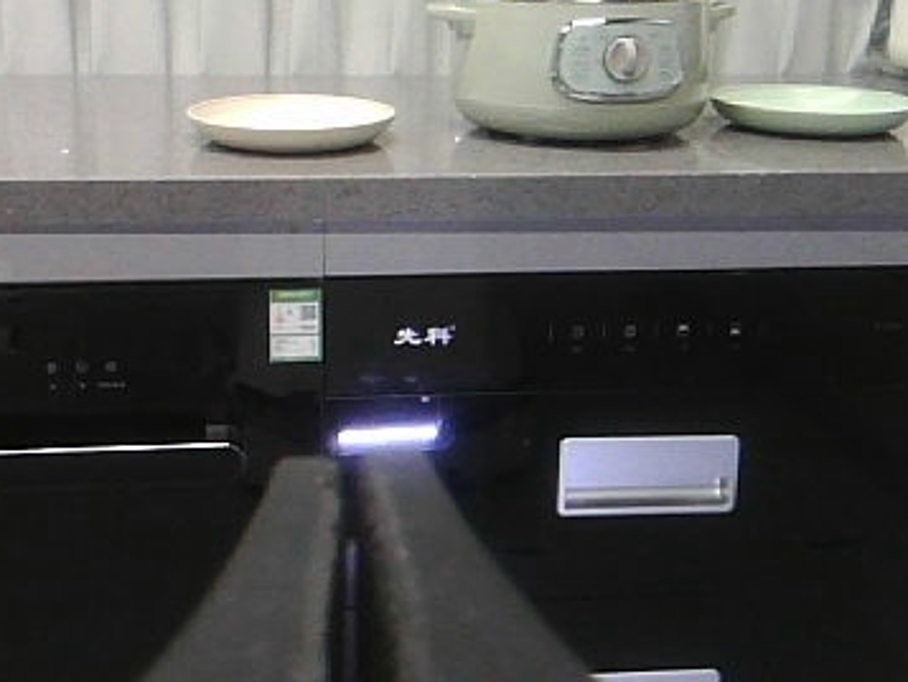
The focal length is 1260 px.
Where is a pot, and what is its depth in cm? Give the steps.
Location: (545, 69)
Endpoints: (454, 63), (708, 63)
Apparent size = 708 − 454 = 254 px
Real size ≈ 23.3 cm
Depth = focal length × real size ÷ apparent size = 1260 × 23.3 ÷ 254 = 115.6 cm
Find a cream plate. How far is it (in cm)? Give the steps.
Location: (309, 128)
Endpoints: (194, 123), (387, 123)
Apparent size = 387 − 194 = 193 px
Real size ≈ 17.2 cm
Depth = focal length × real size ÷ apparent size = 1260 × 17.2 ÷ 193 = 112.3 cm
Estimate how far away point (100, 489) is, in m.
1.07
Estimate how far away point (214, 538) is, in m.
1.09
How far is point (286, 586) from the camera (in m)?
0.09
